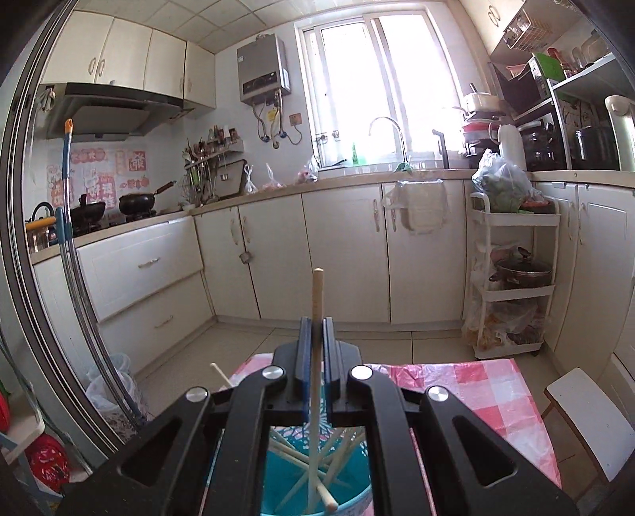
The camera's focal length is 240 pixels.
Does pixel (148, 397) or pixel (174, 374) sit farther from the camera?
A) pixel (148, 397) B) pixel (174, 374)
B

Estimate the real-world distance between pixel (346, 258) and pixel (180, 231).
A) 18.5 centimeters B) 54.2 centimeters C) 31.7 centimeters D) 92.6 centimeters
D

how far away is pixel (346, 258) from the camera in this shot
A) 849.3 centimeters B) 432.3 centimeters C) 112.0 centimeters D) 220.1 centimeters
C

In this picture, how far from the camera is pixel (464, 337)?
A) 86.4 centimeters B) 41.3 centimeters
A

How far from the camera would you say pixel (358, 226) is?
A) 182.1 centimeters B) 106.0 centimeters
B

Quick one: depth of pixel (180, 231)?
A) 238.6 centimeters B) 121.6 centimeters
B

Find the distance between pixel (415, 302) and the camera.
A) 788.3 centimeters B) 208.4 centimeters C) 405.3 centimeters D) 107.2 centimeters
D

